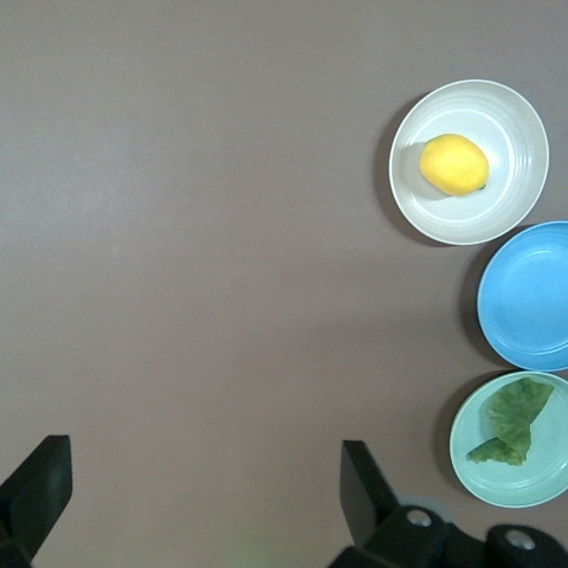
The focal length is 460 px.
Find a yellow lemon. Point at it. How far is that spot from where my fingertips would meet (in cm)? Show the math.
Where the fingertips would meet: at (206, 462), depth ≈ 16.4 cm
Yellow lemon: at (452, 163), depth ≈ 52.0 cm
Forward = object depth − fingertip depth = 52.0 − 16.4 = 35.6 cm
Right of the fingertips ≈ 25.8 cm
Down from the fingertips ≈ -20.5 cm
Straight-line distance = √(forward² + right² + down²) = √(35.6² + 25.8² + (-20.5)²) = 48.5 cm
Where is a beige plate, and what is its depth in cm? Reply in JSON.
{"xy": [470, 212], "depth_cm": 58.1}
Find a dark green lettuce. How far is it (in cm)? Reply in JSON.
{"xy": [507, 421], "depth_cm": 62.3}
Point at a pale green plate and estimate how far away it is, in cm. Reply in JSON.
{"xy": [563, 456], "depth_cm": 63.8}
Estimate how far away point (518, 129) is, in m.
0.562
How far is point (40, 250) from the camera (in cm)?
59.1
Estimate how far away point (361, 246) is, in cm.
59.6
